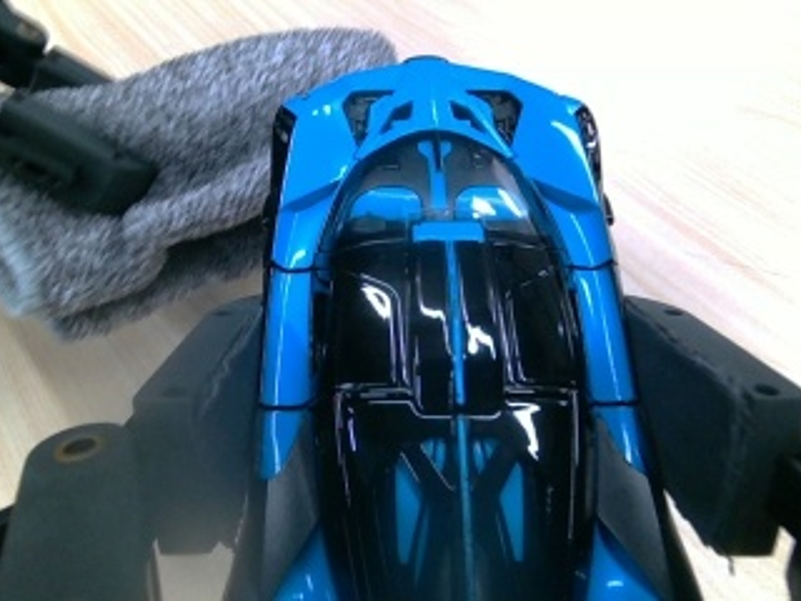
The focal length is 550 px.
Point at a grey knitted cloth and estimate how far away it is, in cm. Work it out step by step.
Location: (188, 151)
Edge pixels: (127, 79), (211, 277)
Apparent size = sqrt((211 - 127)^2 + (277 - 79)^2) = 215 px
Physical size ≈ 6.3 cm
Depth = focal length * physical size / apparent size = 550 * 6.3 / 215 = 16.1 cm
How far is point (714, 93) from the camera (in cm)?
27.4
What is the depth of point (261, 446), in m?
0.077
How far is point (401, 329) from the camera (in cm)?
7.8
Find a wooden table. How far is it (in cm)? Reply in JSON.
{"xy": [764, 161], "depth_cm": 25.1}
